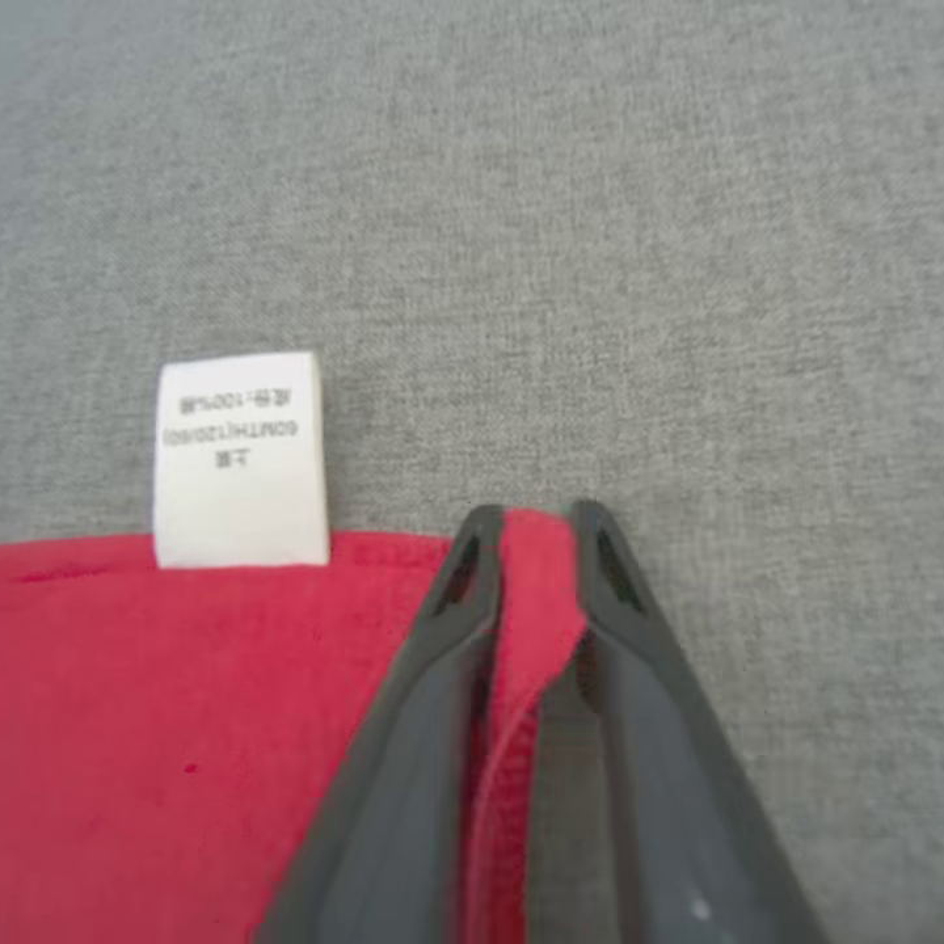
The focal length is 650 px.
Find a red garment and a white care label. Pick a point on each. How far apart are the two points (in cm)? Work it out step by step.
Red garment: pixel (15, 736), depth ≈ 9.8 cm
White care label: pixel (241, 460), depth ≈ 9.9 cm
Gap across the image ≈ 5.6 cm
Depth gap = 9.9 - 9.8 = 0.1 cm
Distance = √(gap across the image² + depth gap²) = √(5.6² + 0.1²) = 5.6 cm
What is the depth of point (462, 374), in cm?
10.9
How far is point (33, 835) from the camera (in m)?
0.092
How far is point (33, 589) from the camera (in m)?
0.108
